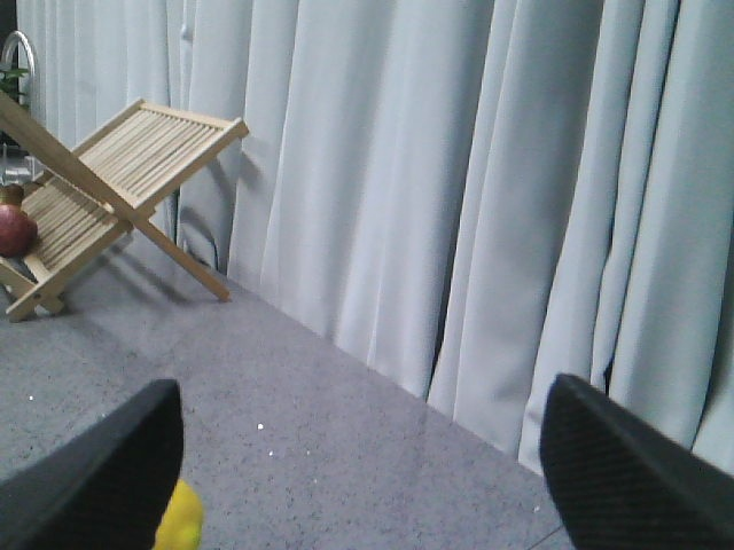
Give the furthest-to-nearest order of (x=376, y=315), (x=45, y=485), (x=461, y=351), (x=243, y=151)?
(x=243, y=151), (x=376, y=315), (x=461, y=351), (x=45, y=485)

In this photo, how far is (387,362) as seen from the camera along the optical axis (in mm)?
707

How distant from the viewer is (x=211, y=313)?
0.825 meters

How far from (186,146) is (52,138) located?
0.688ft

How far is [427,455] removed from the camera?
1.809 feet

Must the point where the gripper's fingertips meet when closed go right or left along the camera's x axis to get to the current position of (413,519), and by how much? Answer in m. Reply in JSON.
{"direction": "right", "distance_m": 0.034}

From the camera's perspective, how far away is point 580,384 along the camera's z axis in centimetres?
10.7

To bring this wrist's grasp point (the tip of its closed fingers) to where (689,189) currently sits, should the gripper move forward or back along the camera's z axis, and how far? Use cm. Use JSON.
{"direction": "forward", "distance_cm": 31.2}

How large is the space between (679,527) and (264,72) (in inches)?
33.97

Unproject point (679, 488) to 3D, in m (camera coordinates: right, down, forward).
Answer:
(0.040, 0.029, 0.074)

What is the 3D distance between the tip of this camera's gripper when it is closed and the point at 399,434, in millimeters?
487

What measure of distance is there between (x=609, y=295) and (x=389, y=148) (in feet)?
1.143

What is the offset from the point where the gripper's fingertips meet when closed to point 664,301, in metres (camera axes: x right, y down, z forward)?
(0.232, -0.001, 0.332)

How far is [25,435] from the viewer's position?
19.25 inches

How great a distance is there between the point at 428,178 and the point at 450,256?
9.3 cm

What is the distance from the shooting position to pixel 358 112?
746 mm

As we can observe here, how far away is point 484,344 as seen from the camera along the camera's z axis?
584 mm

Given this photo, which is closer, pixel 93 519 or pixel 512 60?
pixel 93 519

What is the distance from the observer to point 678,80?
1.391 ft

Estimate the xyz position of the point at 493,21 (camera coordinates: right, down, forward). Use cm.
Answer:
(11.7, -23.0, 53.8)

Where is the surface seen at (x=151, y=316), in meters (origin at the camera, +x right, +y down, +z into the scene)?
(-0.303, 0.075, 0.779)

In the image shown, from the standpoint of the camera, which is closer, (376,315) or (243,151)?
(376,315)

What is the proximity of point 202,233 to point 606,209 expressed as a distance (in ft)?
2.520

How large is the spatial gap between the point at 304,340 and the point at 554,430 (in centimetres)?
68.3

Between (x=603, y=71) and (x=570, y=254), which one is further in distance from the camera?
(x=570, y=254)

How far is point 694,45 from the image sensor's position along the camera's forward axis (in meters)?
0.413

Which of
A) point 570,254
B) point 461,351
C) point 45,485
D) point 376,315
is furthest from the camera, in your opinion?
point 376,315
